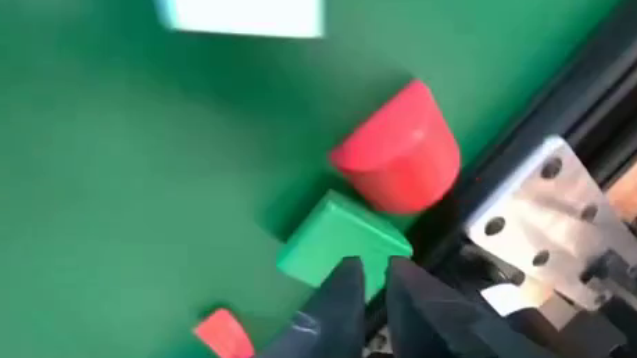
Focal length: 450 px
Operator: Camera-to-metal rail near (551, 219) range? Report lengths in m. Just the number.
Robot: 0.211
Operator: Distance of the point at (72, 264) from the lens? Report lengths in m. Just the number.
Robot: 0.143
Operator: Where along the depth axis is the point at (457, 10), counting from the camera? Report lengths in m. Just the number.
Robot: 0.148
Operator: Which is the more distant of the point at (218, 68) and the point at (307, 236)?
Robot: point at (307, 236)
